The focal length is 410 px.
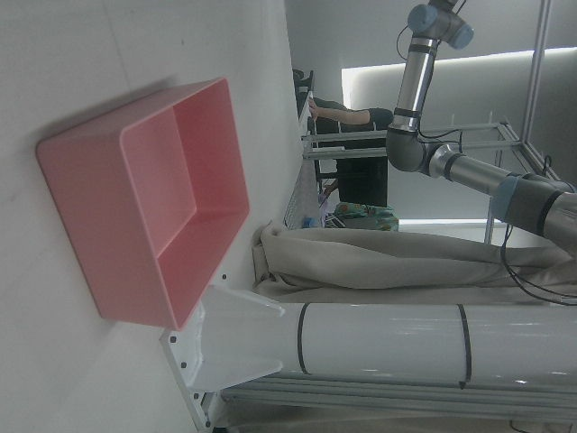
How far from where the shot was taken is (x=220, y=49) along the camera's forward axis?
908 mm

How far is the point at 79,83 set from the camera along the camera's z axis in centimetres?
47.2

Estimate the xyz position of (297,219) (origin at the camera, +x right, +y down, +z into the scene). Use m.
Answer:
(0.031, 0.021, 1.739)

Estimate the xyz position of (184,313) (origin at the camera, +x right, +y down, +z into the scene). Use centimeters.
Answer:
(-12.8, 11.9, 50.2)

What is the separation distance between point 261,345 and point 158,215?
0.912 ft

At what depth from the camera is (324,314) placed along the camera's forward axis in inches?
27.98

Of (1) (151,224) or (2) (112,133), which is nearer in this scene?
(2) (112,133)

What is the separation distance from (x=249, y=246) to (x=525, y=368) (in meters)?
0.662

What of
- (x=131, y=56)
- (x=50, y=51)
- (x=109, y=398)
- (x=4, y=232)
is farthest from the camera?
(x=131, y=56)

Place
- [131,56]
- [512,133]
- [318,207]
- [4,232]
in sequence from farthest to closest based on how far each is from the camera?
[318,207], [512,133], [131,56], [4,232]

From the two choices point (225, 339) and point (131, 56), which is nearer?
point (131, 56)

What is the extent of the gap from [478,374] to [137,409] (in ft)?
1.645

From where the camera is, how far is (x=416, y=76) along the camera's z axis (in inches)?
48.68

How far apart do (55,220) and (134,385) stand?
26.2 cm

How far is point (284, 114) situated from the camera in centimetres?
153.6

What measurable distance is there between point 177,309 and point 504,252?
89.6 cm

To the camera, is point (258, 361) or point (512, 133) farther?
point (512, 133)

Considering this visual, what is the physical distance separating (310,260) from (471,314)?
1.482 feet

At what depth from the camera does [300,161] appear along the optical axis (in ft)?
5.976

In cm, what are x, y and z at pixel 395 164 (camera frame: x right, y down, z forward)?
(33.9, -16.2, 134.5)

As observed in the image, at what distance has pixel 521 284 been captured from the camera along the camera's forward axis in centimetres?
100.6

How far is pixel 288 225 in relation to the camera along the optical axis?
5.110ft

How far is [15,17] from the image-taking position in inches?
15.19
